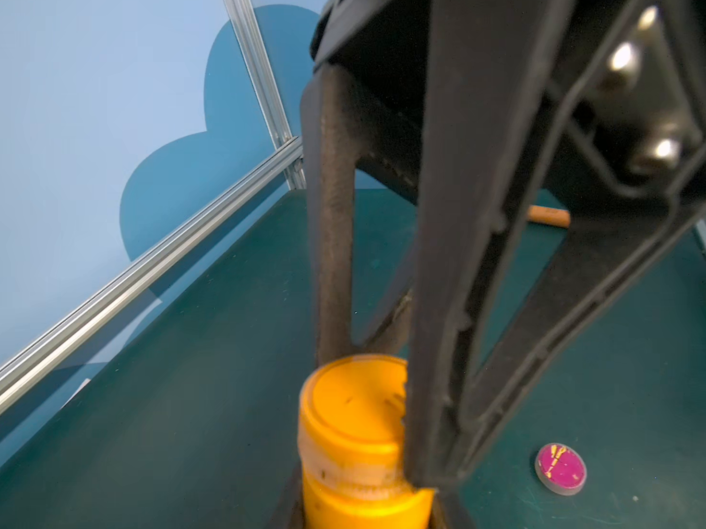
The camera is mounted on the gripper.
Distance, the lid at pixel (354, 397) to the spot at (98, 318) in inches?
19.1in
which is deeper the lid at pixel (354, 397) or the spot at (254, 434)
the spot at (254, 434)
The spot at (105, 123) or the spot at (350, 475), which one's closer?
the spot at (350, 475)
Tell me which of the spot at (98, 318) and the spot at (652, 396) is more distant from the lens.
the spot at (98, 318)
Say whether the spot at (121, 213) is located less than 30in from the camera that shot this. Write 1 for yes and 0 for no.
1
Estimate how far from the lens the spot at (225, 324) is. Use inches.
17.9in
